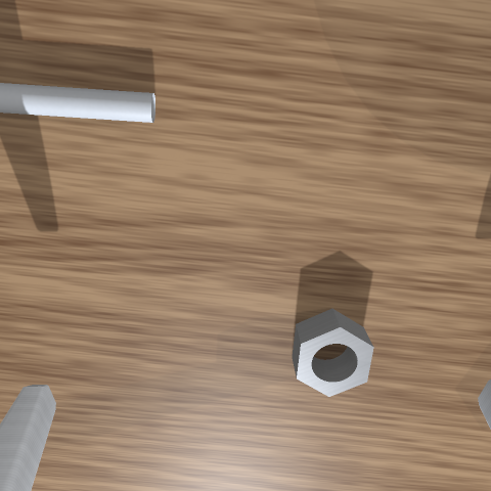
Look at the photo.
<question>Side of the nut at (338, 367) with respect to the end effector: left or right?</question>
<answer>Should be right.</answer>
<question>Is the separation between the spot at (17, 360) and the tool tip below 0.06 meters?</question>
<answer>nope</answer>
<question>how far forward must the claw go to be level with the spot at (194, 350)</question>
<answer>Roughly 21 millimeters.</answer>
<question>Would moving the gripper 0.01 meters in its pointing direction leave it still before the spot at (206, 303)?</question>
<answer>yep</answer>
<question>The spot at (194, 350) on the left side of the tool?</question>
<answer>yep</answer>
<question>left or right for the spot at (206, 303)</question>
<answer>Hmm, left.</answer>
